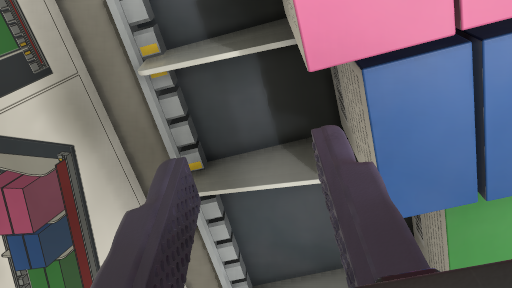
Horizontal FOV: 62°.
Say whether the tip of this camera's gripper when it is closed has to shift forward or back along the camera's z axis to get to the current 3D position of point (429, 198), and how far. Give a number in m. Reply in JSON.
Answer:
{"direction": "forward", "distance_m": 0.028}

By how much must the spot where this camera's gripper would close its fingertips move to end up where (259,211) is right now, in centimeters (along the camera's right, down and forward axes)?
(0.3, 4.2, 15.8)

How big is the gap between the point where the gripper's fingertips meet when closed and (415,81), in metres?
0.068

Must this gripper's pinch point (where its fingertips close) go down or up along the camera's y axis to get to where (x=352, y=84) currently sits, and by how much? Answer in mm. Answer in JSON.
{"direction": "up", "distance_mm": 34}

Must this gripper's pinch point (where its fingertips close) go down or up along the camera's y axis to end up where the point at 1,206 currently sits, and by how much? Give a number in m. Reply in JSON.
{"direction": "down", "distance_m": 0.026}

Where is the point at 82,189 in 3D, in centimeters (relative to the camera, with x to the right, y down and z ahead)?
(-11.0, 2.9, 26.8)

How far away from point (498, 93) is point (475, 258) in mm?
122

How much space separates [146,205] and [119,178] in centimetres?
18.0

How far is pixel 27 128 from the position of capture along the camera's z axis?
23.8cm

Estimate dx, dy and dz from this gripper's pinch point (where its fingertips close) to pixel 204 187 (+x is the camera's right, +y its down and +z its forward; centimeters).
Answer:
(-3.1, 1.9, 10.9)

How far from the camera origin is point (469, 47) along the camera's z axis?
0.497 ft

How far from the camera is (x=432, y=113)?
0.163 m

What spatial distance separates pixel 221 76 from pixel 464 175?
0.495ft

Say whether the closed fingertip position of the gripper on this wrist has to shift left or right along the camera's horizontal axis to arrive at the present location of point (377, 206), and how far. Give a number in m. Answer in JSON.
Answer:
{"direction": "right", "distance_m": 0.029}

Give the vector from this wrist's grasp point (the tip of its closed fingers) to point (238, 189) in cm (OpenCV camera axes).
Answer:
(-1.0, 1.9, 9.8)

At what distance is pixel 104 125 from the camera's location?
281 mm

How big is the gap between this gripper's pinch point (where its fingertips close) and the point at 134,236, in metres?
0.054

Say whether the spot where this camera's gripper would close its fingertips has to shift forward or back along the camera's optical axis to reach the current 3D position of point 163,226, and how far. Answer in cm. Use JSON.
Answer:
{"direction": "back", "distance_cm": 3.9}

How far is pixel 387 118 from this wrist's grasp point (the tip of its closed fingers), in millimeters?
56

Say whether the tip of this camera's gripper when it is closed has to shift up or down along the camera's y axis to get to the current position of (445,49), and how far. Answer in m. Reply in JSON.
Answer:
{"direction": "up", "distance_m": 0.042}
